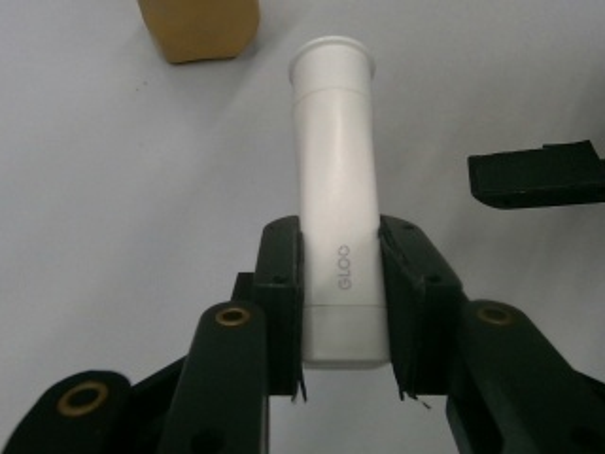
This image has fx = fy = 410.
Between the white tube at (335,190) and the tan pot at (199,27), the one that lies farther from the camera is the tan pot.
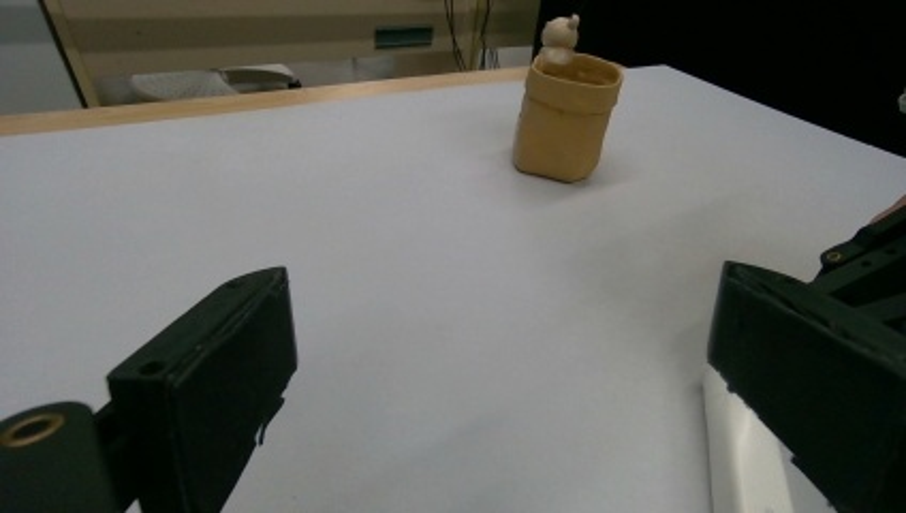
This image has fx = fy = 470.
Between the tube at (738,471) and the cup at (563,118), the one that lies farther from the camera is the cup.
